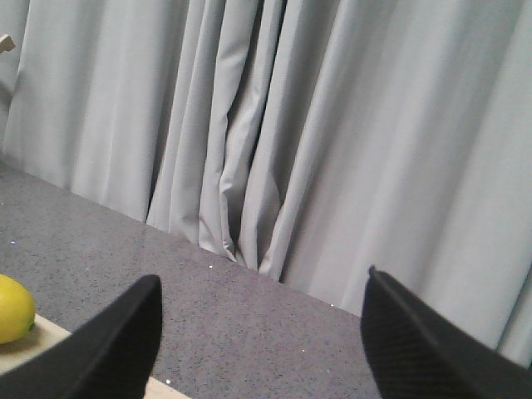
Prompt: Someone directly behind the camera, looking where it looks, wants to face the lemon. Should they turn right or left?
Response: Left.

Prompt: Which sideways direction, left or right, would bring the gripper nearer to the lemon as the camera sees it?
Response: Left.

Prompt: Looking at this photo directly, which side of the picture is the wooden board at <46, 332> on, left or right?
Response: Left.

